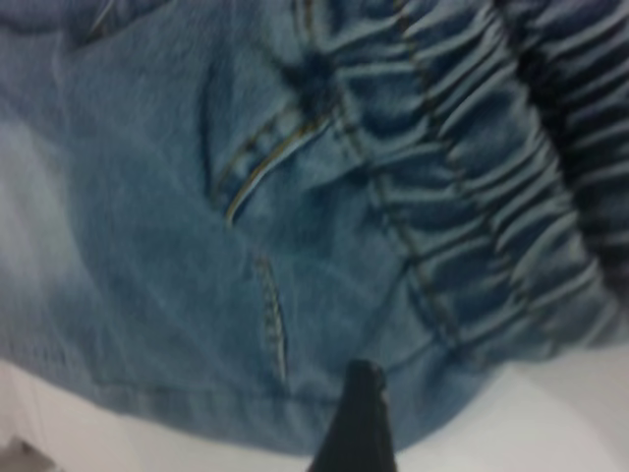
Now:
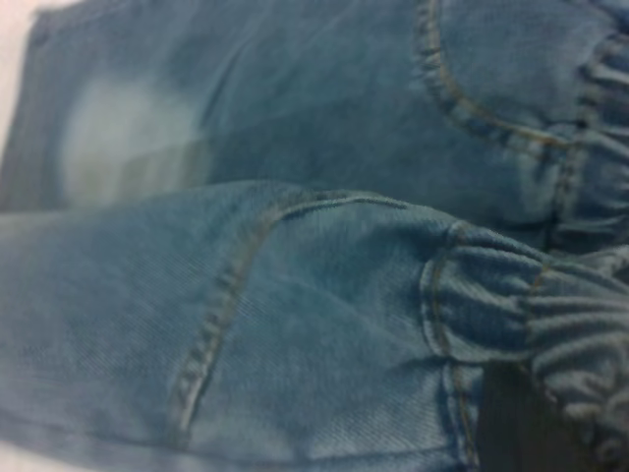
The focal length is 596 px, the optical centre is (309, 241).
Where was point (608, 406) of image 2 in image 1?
on the gripper
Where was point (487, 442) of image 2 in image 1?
on the gripper
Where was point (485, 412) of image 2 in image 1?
on the gripper
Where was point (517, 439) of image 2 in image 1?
on the gripper
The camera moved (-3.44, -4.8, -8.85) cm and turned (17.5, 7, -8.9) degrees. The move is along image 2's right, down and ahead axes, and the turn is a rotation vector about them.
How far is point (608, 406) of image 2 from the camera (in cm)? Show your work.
Same point in image 1: it moves with the camera, so can't triangulate
Depth ≈ 10.2 cm
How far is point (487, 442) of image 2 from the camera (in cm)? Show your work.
Same point in image 1: it moves with the camera, so can't triangulate
Depth ≈ 9.3 cm
